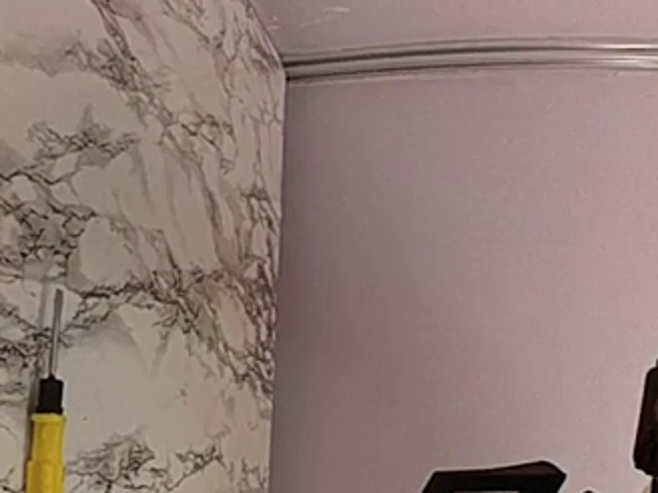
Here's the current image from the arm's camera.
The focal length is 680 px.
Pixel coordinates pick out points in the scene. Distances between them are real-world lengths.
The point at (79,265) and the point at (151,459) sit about 16.2 cm from each other.
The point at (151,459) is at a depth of 45.4 cm.
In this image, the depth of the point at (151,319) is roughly 46.8 cm.
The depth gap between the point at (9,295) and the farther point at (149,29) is 17.2 cm.
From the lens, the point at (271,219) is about 77.8 cm away.
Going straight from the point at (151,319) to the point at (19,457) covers 17.2 cm.
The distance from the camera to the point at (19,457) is 30.7 cm.
